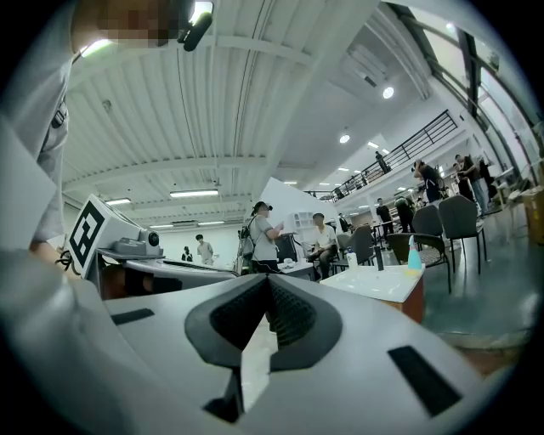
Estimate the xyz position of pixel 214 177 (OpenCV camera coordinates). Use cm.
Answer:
(-137.3, -88.3, 297.0)

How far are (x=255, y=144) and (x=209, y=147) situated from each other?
83.4 cm

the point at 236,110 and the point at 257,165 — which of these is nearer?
the point at 236,110

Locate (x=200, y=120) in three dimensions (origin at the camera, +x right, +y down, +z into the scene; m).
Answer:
(-0.990, -1.314, 1.449)

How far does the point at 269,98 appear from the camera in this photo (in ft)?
4.471

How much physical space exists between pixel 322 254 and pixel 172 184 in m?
3.757

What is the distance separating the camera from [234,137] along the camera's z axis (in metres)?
1.932

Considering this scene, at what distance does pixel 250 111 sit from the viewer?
153.7cm

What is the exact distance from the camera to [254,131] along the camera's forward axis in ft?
6.251

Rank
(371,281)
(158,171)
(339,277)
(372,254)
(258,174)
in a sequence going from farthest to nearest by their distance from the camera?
(258,174)
(158,171)
(372,254)
(339,277)
(371,281)

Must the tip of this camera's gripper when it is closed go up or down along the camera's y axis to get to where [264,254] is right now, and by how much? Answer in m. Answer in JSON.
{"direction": "down", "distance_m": 0.481}

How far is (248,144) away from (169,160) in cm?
155.3

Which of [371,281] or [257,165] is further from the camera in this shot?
[257,165]

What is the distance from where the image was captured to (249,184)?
3704 mm

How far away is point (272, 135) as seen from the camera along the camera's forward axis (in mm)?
2032

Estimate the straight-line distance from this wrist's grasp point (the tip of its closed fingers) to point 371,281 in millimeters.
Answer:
909

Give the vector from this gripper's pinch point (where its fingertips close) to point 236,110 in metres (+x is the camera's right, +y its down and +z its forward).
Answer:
(-0.455, -1.470, 1.368)

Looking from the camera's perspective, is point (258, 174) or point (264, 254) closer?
point (264, 254)

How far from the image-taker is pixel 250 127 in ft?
5.980

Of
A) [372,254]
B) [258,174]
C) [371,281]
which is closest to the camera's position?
[371,281]

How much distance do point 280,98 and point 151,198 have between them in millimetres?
4337

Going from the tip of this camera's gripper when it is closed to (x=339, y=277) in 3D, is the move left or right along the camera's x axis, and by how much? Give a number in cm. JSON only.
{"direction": "right", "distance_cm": 54.6}

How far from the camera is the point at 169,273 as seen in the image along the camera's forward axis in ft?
0.261

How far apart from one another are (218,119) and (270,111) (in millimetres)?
769

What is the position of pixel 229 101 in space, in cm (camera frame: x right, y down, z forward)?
(-53.0, -144.1, 130.6)

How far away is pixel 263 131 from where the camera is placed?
6.325ft

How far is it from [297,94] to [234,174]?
2263mm
